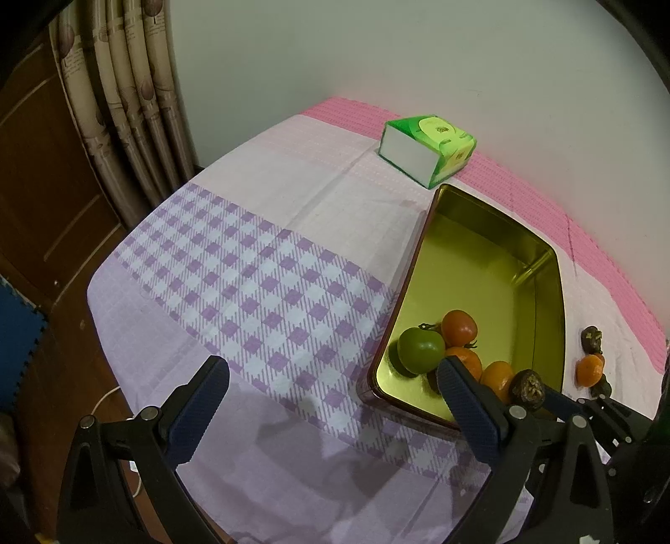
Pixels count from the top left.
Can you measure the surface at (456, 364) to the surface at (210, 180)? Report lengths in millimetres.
337

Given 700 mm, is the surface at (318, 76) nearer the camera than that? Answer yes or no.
Yes

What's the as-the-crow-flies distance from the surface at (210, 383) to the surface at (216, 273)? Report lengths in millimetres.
162

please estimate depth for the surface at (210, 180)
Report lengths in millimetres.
292

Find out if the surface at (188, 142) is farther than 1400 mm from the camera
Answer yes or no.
No

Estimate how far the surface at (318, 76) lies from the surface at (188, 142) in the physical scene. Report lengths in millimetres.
713

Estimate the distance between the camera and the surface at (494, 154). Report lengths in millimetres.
396

